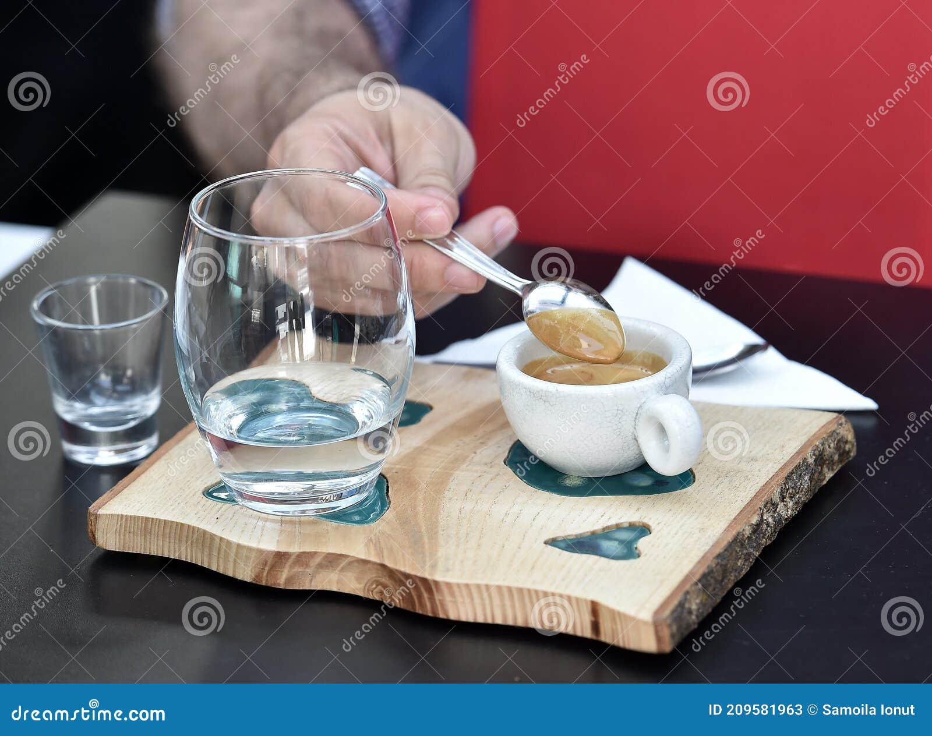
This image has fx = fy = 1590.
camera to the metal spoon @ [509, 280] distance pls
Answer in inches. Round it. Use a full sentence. The metal spoon @ [509, 280] has a depth from the camera of 22 in.
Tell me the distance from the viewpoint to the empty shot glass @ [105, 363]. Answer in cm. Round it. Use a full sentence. The camera sees the empty shot glass @ [105, 363] at a depth of 58 cm.
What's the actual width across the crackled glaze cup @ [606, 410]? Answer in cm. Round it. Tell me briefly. The crackled glaze cup @ [606, 410] is approximately 6 cm in width.
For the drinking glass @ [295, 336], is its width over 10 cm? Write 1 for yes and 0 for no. 0
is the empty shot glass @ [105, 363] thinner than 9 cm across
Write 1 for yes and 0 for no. 1
